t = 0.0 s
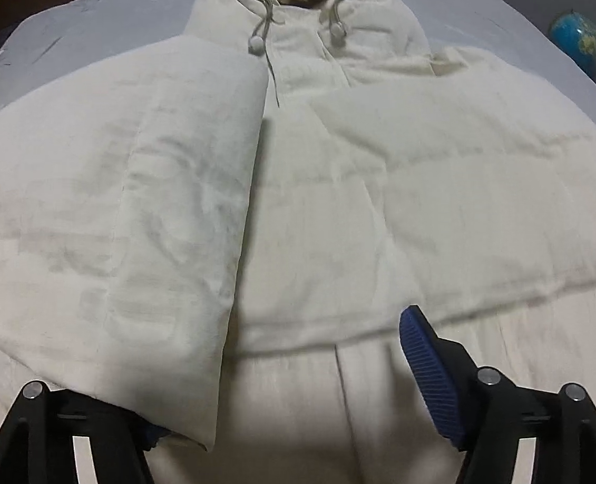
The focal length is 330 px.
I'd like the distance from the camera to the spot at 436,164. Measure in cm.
19.4
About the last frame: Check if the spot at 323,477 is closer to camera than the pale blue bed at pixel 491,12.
yes
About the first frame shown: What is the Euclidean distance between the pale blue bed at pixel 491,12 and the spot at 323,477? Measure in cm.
86.2
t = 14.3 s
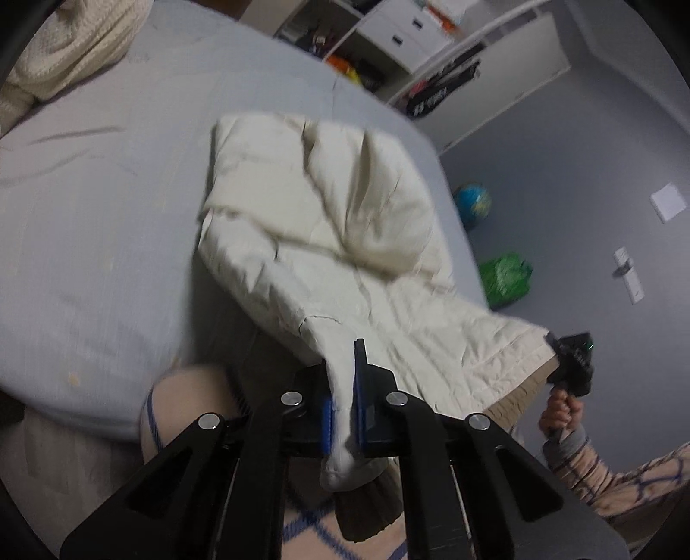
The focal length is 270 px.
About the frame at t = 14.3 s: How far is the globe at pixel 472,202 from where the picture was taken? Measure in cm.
167.0
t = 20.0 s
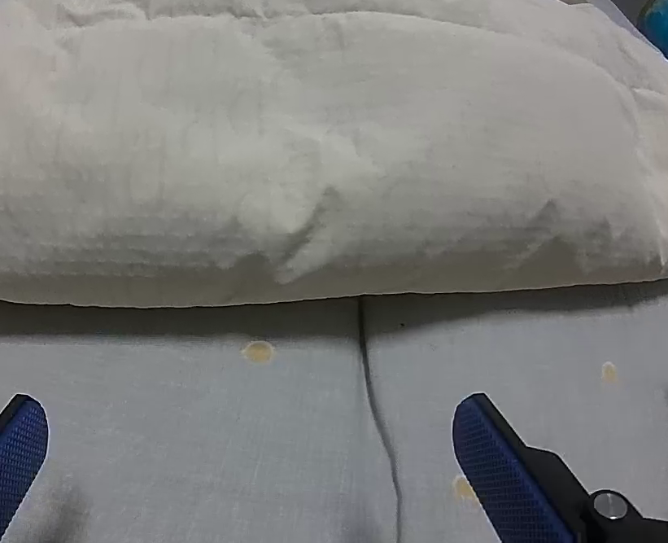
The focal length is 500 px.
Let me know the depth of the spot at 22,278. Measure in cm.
16.4
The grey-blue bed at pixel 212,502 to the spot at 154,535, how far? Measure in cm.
2.4
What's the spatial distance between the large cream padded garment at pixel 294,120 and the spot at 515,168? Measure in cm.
9.8
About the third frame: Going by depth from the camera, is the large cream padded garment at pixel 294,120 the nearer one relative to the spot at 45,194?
no
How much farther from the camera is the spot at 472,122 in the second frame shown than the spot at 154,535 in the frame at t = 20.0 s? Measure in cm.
192.7
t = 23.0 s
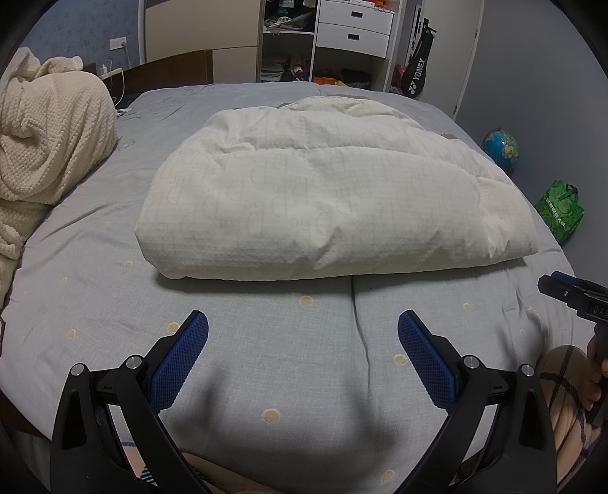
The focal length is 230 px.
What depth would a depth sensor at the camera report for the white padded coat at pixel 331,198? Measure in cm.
20.1
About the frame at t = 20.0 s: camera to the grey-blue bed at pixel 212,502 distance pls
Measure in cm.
16.1
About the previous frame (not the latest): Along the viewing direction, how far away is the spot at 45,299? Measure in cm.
17.5
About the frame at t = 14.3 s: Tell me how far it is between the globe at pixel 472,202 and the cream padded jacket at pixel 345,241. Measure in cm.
166.9
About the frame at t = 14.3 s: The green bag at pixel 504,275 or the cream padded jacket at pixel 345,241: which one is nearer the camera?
cream padded jacket
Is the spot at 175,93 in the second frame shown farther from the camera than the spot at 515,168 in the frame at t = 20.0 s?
yes
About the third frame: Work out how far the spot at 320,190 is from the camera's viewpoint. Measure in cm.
18.2
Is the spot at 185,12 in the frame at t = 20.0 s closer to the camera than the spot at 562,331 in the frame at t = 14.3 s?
yes
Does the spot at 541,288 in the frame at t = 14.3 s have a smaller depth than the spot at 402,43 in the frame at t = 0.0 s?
no
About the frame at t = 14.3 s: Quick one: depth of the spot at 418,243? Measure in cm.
39.3
